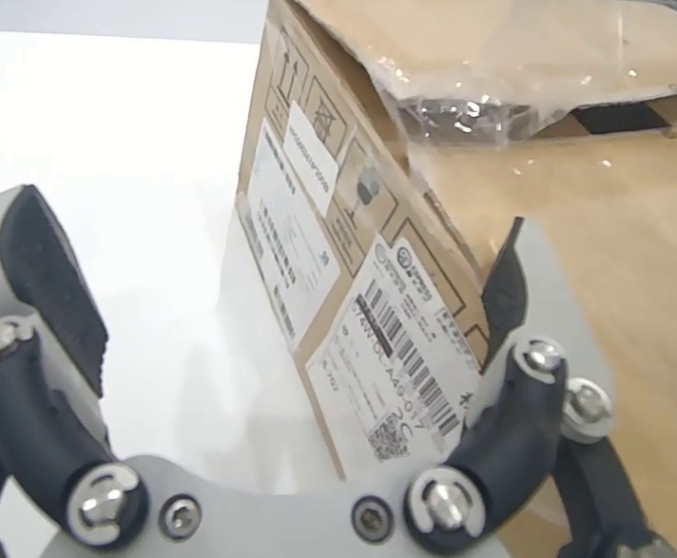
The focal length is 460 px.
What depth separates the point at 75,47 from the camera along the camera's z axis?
0.361 meters

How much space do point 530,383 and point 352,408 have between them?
0.142m

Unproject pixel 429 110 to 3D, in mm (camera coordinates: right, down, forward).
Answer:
(31, -56, 151)

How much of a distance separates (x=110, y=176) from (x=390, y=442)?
0.828 feet

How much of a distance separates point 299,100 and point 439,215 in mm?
90

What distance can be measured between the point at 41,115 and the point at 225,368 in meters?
0.248

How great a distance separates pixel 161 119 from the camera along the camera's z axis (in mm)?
346

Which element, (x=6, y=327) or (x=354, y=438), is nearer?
(x=6, y=327)

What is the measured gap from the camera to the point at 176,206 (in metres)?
0.307

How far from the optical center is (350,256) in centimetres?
18.7

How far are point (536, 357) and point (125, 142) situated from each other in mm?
330

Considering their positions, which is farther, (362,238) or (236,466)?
(236,466)

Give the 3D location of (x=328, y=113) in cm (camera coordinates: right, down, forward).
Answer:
(-0.3, -6.5, 17.4)

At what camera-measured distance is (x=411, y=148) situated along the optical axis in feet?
0.481

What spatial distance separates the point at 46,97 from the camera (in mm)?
321

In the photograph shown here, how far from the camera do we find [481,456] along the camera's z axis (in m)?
0.074

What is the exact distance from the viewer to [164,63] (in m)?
0.385

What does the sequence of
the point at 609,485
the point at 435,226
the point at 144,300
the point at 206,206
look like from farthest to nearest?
the point at 206,206 → the point at 144,300 → the point at 435,226 → the point at 609,485

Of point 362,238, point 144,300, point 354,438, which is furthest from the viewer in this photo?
point 144,300

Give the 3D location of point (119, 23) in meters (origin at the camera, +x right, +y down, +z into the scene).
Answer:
(-0.778, -0.909, 1.411)

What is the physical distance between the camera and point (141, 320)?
0.853 feet

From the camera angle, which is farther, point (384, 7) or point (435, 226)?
point (384, 7)

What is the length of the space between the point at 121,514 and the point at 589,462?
0.245 feet
